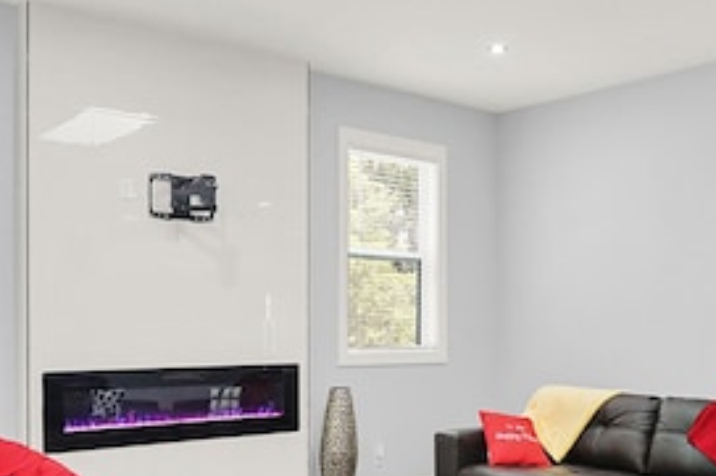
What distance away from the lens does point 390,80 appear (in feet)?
20.4

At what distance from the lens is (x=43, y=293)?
15.6ft

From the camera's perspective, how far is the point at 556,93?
644cm

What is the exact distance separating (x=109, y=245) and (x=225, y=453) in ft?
4.66

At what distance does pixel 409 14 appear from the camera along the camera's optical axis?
4854 millimetres

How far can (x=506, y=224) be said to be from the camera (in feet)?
22.9

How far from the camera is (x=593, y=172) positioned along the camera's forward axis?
6.28 meters

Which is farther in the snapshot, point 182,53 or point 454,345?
point 454,345

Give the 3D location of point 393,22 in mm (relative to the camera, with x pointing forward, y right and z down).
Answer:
(4987, 209, -1191)

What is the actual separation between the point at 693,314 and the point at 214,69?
3371mm

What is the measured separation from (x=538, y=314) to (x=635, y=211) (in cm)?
115

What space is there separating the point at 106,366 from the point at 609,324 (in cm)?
336

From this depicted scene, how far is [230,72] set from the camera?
5501mm

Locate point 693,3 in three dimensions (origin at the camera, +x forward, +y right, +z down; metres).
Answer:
(4.54, 1.74, -1.21)

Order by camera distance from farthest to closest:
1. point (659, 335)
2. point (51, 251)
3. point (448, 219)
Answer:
1. point (448, 219)
2. point (659, 335)
3. point (51, 251)

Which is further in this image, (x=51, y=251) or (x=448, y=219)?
(x=448, y=219)

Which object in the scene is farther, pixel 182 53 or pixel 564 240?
pixel 564 240

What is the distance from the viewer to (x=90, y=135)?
4.97 metres

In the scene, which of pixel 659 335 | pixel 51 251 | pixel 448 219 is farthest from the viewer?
pixel 448 219

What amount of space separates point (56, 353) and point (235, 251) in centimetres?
122

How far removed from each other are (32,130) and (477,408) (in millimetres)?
3865

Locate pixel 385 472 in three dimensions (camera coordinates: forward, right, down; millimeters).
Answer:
(6174, 205, 1680)

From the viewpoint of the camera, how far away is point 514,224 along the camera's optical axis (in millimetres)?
6898
